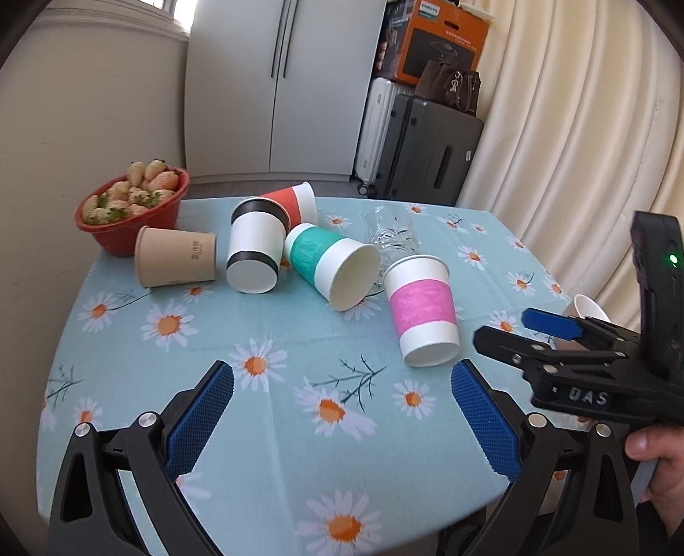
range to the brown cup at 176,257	0.242 metres
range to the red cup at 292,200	0.336 metres
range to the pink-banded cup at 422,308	0.233 metres
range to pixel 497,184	1.049 metres
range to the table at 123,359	0.192 metres
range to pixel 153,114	0.801 metres
